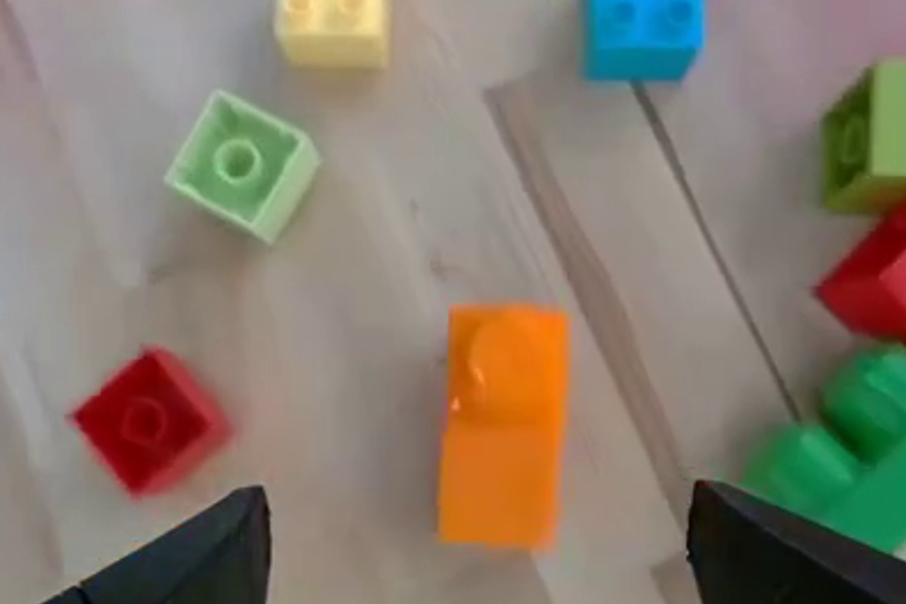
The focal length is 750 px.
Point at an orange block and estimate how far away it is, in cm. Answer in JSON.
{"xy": [502, 424], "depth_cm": 18.5}
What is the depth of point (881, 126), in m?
0.19
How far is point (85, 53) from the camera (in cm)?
24.7
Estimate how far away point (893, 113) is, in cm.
19.4
